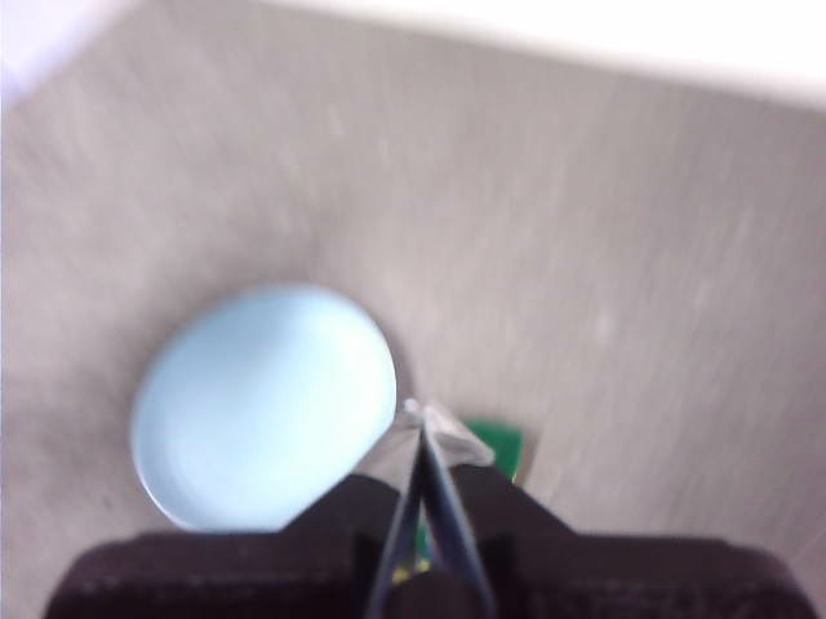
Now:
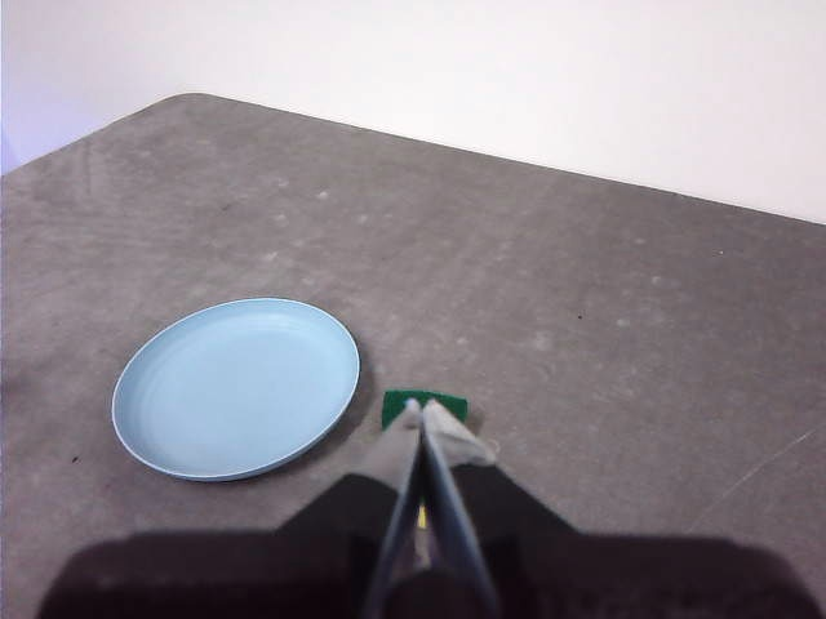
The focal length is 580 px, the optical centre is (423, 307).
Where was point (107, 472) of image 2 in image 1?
[141, 517]
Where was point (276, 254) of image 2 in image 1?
[292, 222]
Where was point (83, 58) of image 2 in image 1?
out of view
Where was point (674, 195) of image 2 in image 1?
[764, 101]
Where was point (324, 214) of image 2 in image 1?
[341, 161]
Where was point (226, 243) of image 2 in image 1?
[234, 209]
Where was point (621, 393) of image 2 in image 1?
[701, 397]
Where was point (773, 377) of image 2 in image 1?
out of view
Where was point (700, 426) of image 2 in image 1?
[794, 438]
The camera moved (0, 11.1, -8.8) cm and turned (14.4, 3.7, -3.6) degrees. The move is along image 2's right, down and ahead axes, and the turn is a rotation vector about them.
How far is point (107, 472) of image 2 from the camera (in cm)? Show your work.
Same point in image 1: (141, 517)
Lens distortion: small
Without the rotation = (141, 517) rotated by (-14.4, -3.7, 3.6) degrees = (30, 691)
Parallax in y = 691 - 472 = 219 px
Pixels from centre = 691 - 307 = 384 px
Depth = (focal length · move down - pixels from centre · move ahead) / parallax = (580 · 11.1 - 384 · (-8.8)) / 219 = (6438 - (-3379.2)) / 219 = 9817.2 / 219 = 44.8 cm
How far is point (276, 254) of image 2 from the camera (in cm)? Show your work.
Same point in image 1: (292, 222)
Lens distortion: small
Without the rotation = (292, 222) rotated by (-14.4, -3.7, 3.6) degrees = (254, 359)
Parallax in y = 359 - 254 = 105 px
Pixels from centre = 359 - 307 = 52 px
Depth = (focal length · move down - pixels from centre · move ahead) / parallax = (580 · 11.1 - 52 · (-8.8)) / 105 = (6438 - (-457.6)) / 105 = 6895.6 / 105 = 65.7 cm
